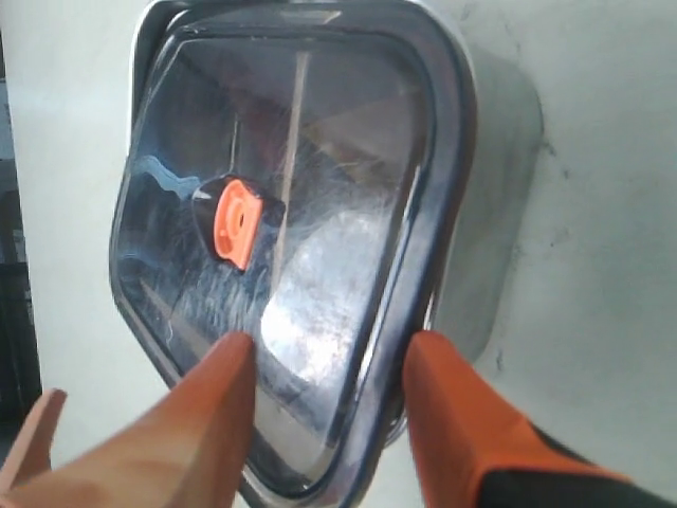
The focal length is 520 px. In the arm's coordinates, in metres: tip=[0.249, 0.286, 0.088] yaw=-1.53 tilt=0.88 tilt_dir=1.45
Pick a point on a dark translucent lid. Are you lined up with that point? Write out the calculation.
Dark translucent lid: at (280, 153)
Where the gripper would land if lowered straight down: (362, 359)
Gap right in the image ≈ -0.057 m
Gap up in the image ≈ 0.044 m
Image right, in the arm's axes = (cos(yaw), sin(yaw)) = (cos(-1.53), sin(-1.53)) = (0.041, -0.999)
Image up, in the arm's axes = (-sin(yaw), cos(yaw)) = (0.999, 0.041)
Move = gap right × image right + gap up × image up = -0.057 × (0.041, -0.999) + 0.044 × (0.999, 0.041) = (0.042, 0.059) m
Goal = tip + move = (0.249, 0.286) + (0.042, 0.059) = (0.291, 0.345) m
Distance to move = √(0.042² + 0.059²) = 0.072 m
Lined up (within 0.02 m)? 0.072 ≥ 0.02, so no
